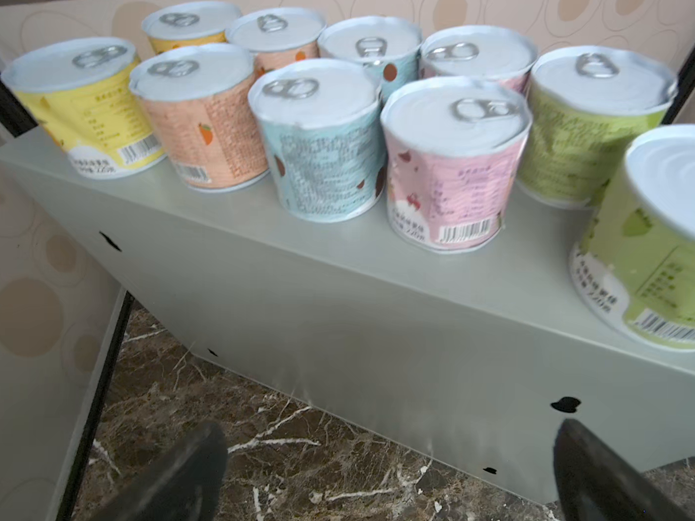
Work out how far point (500, 86) is from the camera's viewpoint. Report lengths in meters. Reply in plain English. Point (500, 86) sits about 0.171m away.
How much farther than point (532, 239) is point (266, 485) from the camera, in meters? Reply in plain English. My estimate is 0.262m.
I need to know: is point (96, 346) over 0.9m from the camera? Return a boolean. false
how far away is point (335, 147) from the camera in this shot
Report lengths in meters. Reply in plain English. It's roughly 0.175m from the lens.
Please tell me the depth of point (637, 219) as seen from the camera. Report lengths in meters. Reply in plain English. Close to 0.115m.
I'm wondering how far point (96, 346) is from point (266, 485). Report lengths in meters. Reply in plain English. Best guess: 0.404m.
